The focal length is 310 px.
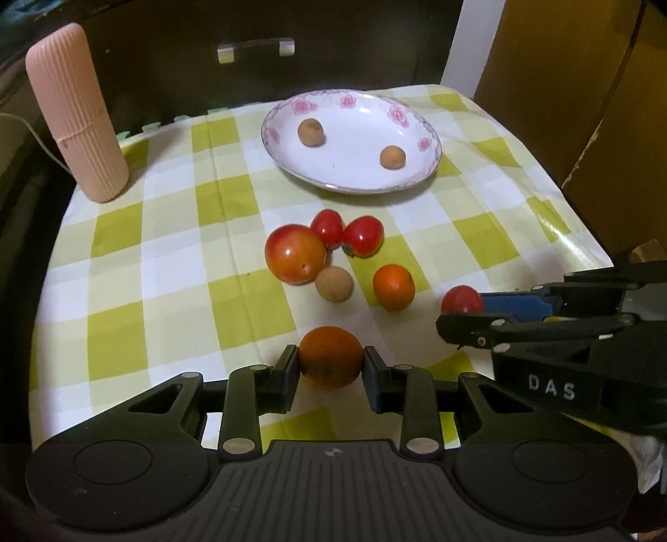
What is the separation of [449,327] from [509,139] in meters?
0.34

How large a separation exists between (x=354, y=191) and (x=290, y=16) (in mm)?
246

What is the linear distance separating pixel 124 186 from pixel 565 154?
90.4 cm

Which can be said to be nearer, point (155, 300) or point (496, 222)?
point (155, 300)

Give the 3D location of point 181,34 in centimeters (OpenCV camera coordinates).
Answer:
(-17.2, -28.3, 23.9)

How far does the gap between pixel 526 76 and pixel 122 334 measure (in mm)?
1021

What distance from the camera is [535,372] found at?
0.09 metres

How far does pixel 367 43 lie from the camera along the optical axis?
0.32 m

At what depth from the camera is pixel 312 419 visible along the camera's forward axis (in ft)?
0.60

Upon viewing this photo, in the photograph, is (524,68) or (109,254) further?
(524,68)

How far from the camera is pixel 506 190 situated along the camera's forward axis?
0.30m

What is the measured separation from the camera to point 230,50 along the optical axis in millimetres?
267

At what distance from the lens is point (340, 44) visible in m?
0.31

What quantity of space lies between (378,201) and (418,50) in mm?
266

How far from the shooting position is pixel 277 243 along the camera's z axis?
0.21m

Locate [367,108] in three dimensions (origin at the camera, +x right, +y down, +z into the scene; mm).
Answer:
(43, -210, 333)

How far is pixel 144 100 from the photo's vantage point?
0.954ft

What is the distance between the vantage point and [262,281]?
0.23m

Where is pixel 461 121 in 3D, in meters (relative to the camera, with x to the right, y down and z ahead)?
(0.178, -0.222, 0.361)

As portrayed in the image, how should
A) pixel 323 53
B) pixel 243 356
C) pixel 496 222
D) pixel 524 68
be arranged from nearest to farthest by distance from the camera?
pixel 243 356 < pixel 496 222 < pixel 323 53 < pixel 524 68

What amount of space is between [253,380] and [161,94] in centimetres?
38.4

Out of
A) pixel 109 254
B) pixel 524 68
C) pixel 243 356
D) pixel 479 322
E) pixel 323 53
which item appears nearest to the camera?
pixel 479 322
